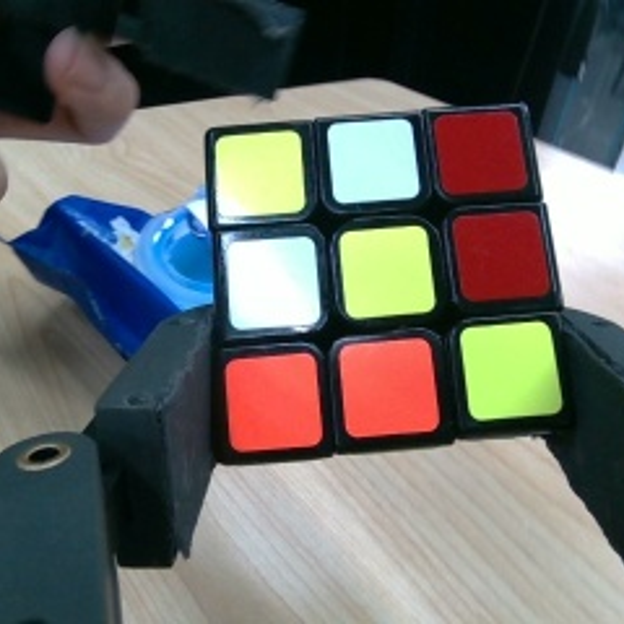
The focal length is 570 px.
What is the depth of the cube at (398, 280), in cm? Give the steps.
Physical size ≈ 5.9 cm
Edge pixels: (216, 297), (555, 266)
Apparent size = √((555 − 216)² + (297 − 266)²) = 340 px
Distance from the camera = focal length × physical size / apparent size = 570 × 5.9 / 340 = 9.9 cm
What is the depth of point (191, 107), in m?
0.525
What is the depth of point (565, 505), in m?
0.211
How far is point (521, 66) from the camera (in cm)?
130.1
